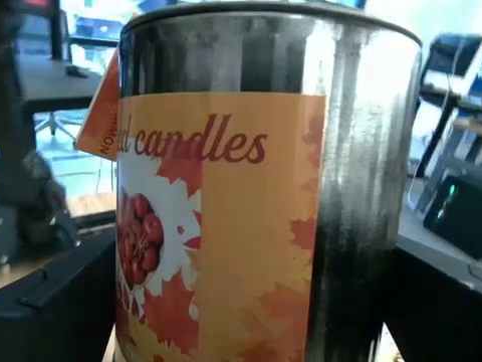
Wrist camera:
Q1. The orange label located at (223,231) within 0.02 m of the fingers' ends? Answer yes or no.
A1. no

